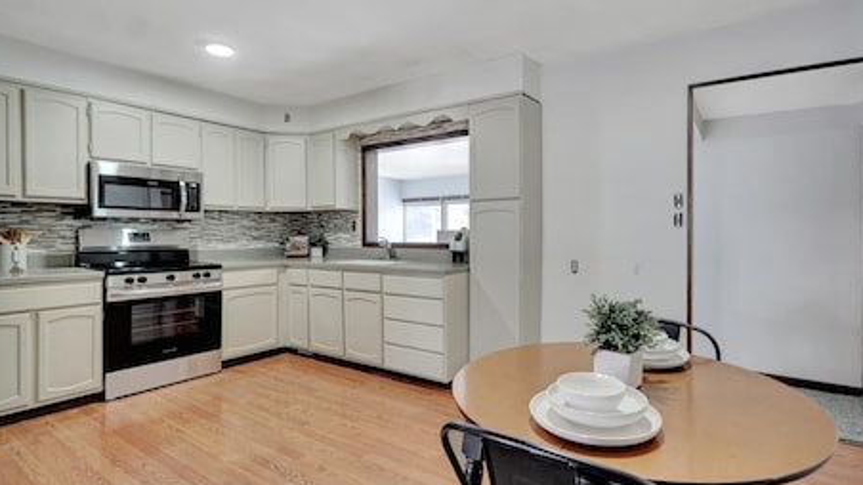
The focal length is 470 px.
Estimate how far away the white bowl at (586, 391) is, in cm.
106.0
